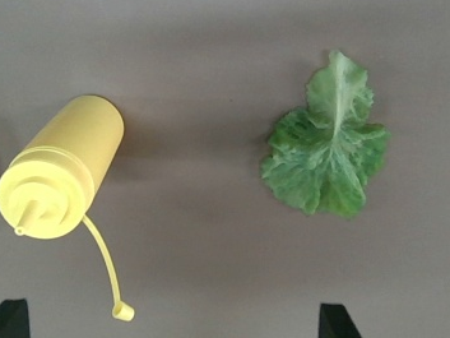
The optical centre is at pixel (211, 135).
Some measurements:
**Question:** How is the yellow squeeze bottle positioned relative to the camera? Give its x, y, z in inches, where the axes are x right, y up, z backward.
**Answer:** [-4.3, -1.3, -13.1]

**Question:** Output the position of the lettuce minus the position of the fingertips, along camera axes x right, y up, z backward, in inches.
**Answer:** [4.7, 1.4, -12.6]

